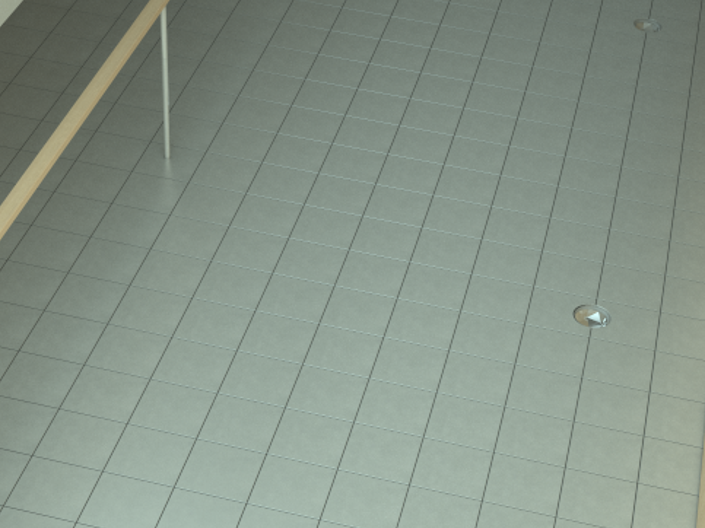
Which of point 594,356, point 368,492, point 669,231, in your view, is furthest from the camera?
point 669,231

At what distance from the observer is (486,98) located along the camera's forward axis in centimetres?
824

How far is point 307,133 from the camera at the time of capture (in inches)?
305

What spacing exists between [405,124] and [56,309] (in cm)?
260

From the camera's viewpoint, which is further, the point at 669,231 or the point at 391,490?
the point at 669,231

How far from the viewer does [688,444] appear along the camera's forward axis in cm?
580

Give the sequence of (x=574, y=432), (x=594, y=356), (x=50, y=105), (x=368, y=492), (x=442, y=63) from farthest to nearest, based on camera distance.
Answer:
(x=442, y=63)
(x=50, y=105)
(x=594, y=356)
(x=574, y=432)
(x=368, y=492)

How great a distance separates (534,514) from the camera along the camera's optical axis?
210 inches

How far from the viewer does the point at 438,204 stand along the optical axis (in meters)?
7.25

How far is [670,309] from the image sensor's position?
21.8ft

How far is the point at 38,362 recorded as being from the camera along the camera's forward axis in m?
5.90

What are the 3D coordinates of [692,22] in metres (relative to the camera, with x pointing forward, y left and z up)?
(9.27, -2.22, 1.46)

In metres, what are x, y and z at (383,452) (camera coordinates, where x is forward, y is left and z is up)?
(5.59, -0.14, -0.80)

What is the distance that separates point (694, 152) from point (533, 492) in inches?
123

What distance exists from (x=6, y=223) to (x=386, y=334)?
1.93m

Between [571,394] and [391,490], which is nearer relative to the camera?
[391,490]

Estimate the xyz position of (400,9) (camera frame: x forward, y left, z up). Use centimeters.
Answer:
(909, -30, 154)

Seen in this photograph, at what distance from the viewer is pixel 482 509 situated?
5341 millimetres

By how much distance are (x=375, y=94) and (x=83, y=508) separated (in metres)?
3.79

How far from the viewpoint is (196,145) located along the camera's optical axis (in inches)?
297

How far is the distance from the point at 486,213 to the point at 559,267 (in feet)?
1.88

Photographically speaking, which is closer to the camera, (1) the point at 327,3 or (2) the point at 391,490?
(2) the point at 391,490

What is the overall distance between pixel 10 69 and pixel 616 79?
12.1ft
